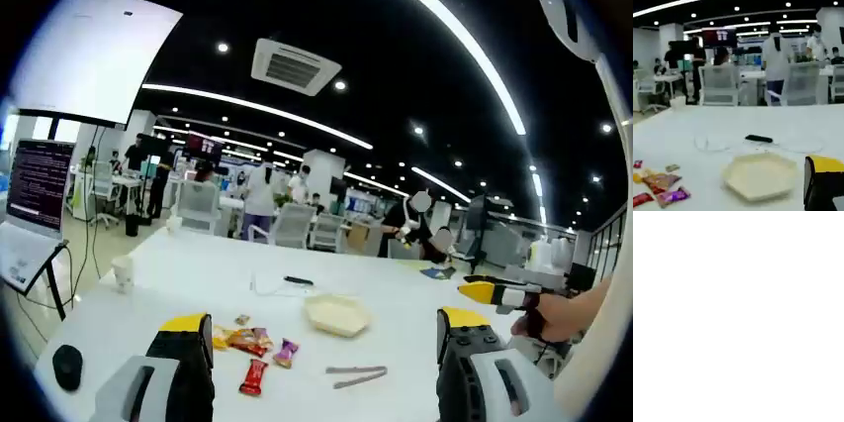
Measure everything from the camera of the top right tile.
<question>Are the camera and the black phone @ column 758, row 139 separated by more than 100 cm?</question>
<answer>Nope.</answer>
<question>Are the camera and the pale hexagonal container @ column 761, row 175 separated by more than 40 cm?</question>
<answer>Yep.</answer>
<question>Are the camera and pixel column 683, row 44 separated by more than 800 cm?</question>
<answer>Nope.</answer>
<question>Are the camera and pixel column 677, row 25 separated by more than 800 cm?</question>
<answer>Nope.</answer>
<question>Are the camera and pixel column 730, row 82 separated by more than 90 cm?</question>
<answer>Yep.</answer>
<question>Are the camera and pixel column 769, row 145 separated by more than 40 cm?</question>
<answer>Yep.</answer>
